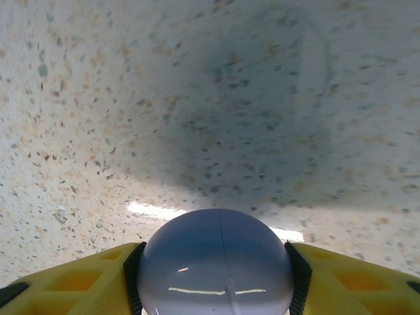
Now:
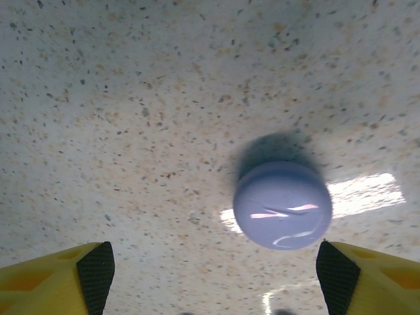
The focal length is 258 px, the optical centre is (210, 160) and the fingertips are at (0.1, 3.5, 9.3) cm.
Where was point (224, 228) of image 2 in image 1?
[92, 239]
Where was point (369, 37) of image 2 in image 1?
[315, 118]
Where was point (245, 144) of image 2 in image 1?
[148, 163]
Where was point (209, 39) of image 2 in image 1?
[152, 26]
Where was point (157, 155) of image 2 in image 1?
[41, 128]
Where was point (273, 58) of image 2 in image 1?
[214, 88]
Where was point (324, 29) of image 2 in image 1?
[278, 85]
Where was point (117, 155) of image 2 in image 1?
out of view
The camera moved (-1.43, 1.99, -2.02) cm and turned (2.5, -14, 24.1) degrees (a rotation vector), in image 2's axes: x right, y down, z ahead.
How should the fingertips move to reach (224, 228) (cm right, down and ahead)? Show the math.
In image 1: (92, 239)
Lens distortion: small
Without the rotation = (92, 239) rotated by (-2.5, 14, -24.1) degrees = (201, 273)
Shift in y = 273 - 228 = 45 px
Pixels from centre = 273 - 160 = 113 px
Depth = (focal length * move down - pixels from centre * move ahead) / shift = (258 * 1.99 - 113 * (-2.02)) / 45 = (513.42 - (-228.26)) / 45 = 741.68 / 45 = 16.5 cm
Right of the camera = (x - centre x) * depth / focal length = (224 - 210) * 16.5 / 258 = 0.9 cm
Down from the camera = (y - centre y) * depth / focal length = (228 - 160) * 16.5 / 258 = 4.3 cm
Offset = (right, down, depth) - fingertips = (0.9, 4.3, 16.5) - (0.1, 3.5, 9.3) = (0.8, 0.8, 7.2) cm
If I closed now, would that point be between the fingertips? no
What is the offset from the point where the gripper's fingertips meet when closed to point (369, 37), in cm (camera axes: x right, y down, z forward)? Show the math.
In image 1: (315, 118)
Lens distortion: small
Without the rotation = (315, 118) rotated by (-2.5, 14, -24.1) degrees = (366, 67)
Shift in y = 67 - 37 = 30 px
Pixels from centre = 67 - 160 = -93 px
Depth = (focal length * move down - pixels from centre * move ahead) / shift = (258 * 1.99 - (-93) * (-2.02)) / 30 = (513.42 - 187.86) / 30 = 325.56 / 30 = 10.9 cm
Right of the camera: about 6.9 cm
Down from the camera: about -5.2 cm
Offset = (right, down, depth) - fingertips = (6.9, -5.2, 10.9) - (0.1, 3.5, 9.3) = (6.8, -8.7, 1.6) cm
If I closed now, would that point be between the fingertips? no
